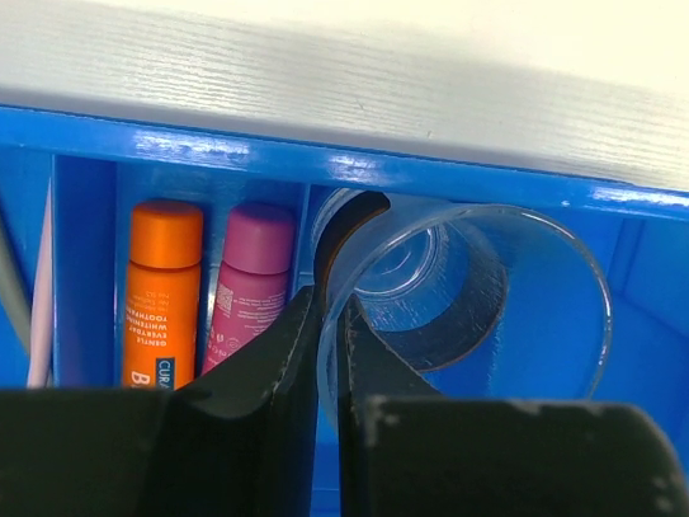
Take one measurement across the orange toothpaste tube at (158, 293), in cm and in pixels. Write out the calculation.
Actual size ≈ 2.9 cm
Edges: (127, 292), (199, 296)
Apparent size = √((199 − 127)² + (296 − 292)²) = 72 px
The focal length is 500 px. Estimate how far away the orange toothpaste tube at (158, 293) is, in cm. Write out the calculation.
Distance from the camera = focal length × actual size / apparent size = 500 × 2.9 / 72 = 20.1 cm
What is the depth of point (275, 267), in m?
0.205
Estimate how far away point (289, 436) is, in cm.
6.6
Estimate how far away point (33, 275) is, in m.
0.224
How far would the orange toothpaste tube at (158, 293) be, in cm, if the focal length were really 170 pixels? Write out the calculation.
Distance from the camera = focal length × actual size / apparent size = 170 × 2.9 / 72 = 6.8 cm
